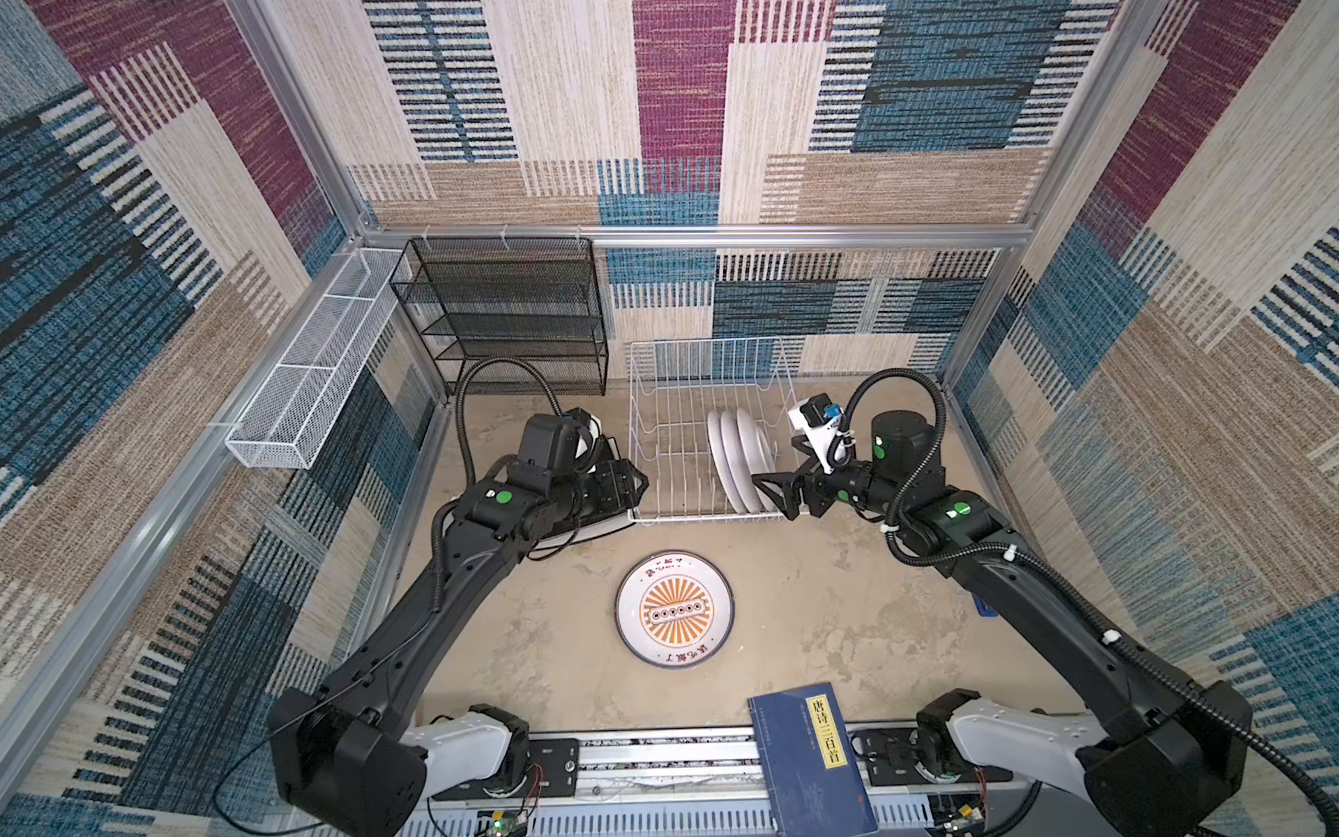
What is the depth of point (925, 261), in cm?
104.0
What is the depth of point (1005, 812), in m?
0.718
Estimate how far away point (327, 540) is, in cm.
85.9
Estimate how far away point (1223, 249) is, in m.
0.631
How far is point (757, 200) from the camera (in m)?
0.935
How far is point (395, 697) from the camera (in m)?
0.412
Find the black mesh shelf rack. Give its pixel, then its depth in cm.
(497, 316), 111.7 cm
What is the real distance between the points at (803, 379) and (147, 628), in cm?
116.1
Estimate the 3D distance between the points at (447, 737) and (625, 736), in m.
0.318
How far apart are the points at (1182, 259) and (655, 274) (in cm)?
78.9
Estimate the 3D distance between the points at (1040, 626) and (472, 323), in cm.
108.5
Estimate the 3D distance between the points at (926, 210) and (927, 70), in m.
0.236
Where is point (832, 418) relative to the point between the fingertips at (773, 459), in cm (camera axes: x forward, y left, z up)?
-11.5, -5.0, 5.5
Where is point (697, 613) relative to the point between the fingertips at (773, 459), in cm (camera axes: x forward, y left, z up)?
13.5, 10.2, -26.3
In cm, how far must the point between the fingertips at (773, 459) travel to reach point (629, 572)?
34.7
